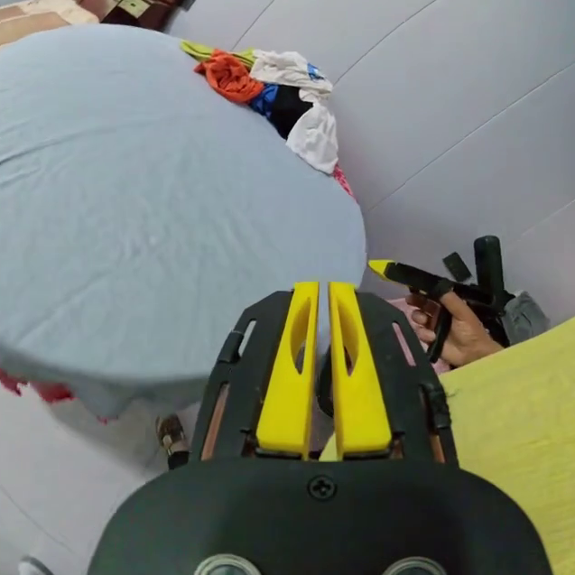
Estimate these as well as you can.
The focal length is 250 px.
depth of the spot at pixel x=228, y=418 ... 6.7 centimetres
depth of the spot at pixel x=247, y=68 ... 70.5 centimetres
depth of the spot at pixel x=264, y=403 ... 7.0 centimetres
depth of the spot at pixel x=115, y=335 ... 25.0 centimetres
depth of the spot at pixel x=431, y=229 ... 108.2 centimetres
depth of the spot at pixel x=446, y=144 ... 85.5 centimetres
